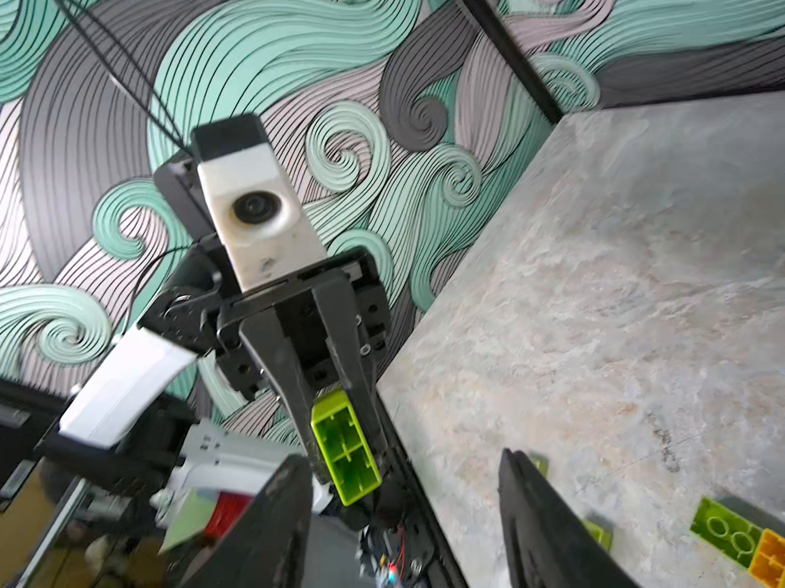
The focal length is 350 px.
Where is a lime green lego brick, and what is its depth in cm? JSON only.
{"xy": [341, 440], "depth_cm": 14.7}
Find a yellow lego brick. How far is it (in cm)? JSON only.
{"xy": [781, 565], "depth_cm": 24.9}
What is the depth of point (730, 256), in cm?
38.8
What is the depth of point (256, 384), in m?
0.217
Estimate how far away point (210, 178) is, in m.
0.149
